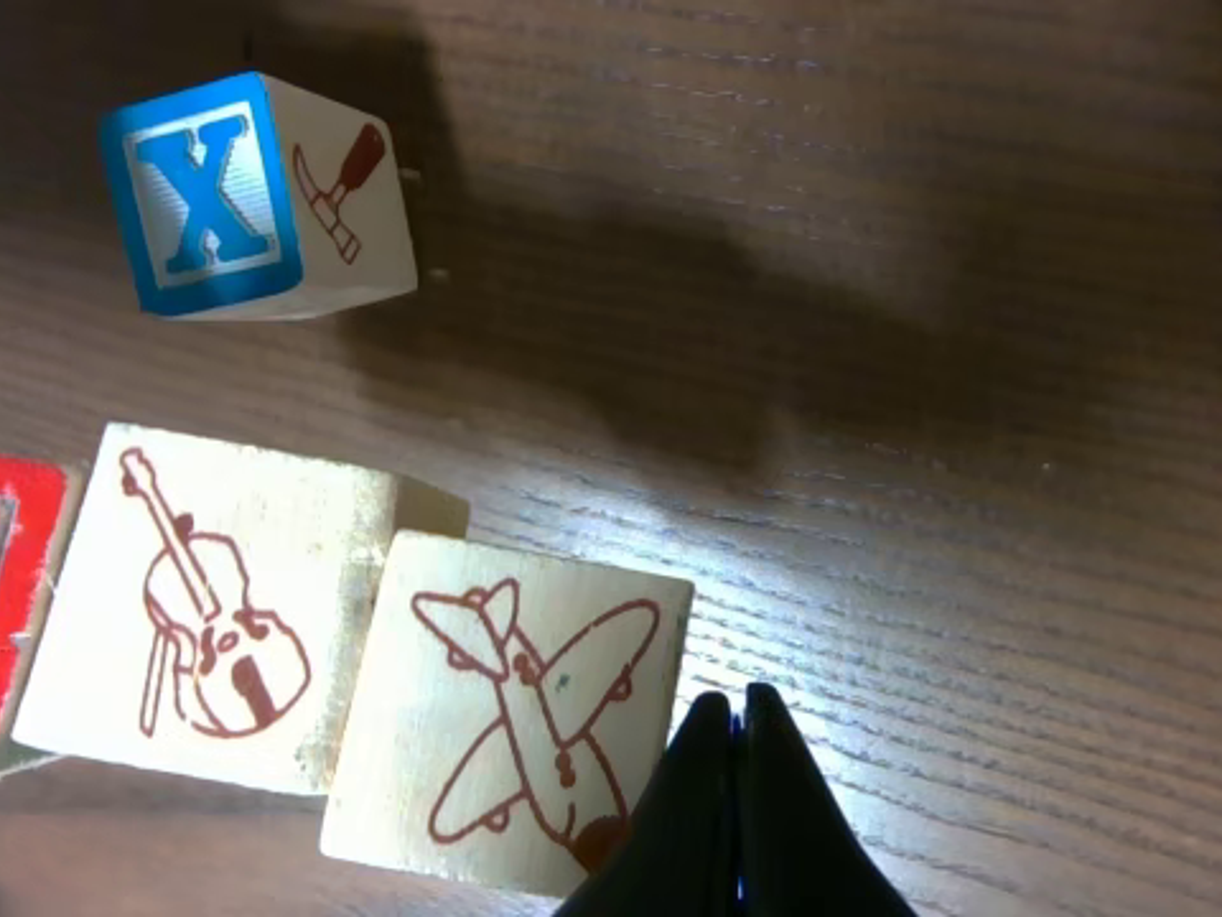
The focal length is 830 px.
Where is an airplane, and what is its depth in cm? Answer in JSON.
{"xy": [533, 762], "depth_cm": 7.9}
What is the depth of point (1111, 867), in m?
0.135
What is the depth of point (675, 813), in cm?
6.5
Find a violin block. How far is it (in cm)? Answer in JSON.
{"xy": [204, 627], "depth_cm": 8.4}
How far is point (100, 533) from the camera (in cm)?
8.7
